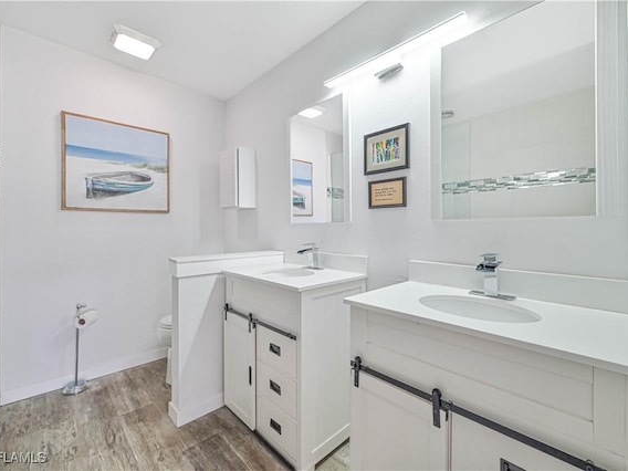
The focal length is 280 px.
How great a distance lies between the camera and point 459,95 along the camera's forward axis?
1.32 m

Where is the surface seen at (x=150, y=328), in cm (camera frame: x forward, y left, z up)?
(256, 143, -82)

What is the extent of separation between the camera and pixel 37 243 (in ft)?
6.88

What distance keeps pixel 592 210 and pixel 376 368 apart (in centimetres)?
96

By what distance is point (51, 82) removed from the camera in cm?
214

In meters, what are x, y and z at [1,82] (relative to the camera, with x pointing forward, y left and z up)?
(1.96, 2.06, 1.01)

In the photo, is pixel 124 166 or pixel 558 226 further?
pixel 124 166

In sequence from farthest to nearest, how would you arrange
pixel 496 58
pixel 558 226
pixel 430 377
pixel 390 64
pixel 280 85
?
pixel 280 85 → pixel 390 64 → pixel 496 58 → pixel 558 226 → pixel 430 377

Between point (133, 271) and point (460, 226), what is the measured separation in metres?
2.54

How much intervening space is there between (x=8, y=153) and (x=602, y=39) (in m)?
3.22

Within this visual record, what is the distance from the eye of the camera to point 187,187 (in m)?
2.78

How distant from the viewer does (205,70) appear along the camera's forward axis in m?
2.44

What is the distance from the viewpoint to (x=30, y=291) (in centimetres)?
208

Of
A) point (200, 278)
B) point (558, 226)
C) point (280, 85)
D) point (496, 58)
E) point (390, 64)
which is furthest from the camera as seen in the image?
point (280, 85)

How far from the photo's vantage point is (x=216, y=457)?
1.49 meters

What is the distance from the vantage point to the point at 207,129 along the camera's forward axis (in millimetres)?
2908

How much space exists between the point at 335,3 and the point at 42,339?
2999 millimetres

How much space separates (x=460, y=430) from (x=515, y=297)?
0.56m

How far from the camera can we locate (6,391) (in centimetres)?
197

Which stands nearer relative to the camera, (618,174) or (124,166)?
(618,174)

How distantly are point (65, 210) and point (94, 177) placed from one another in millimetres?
316

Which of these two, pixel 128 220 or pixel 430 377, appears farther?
pixel 128 220

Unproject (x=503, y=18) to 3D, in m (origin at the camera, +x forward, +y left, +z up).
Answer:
(1.16, -0.80, 0.91)
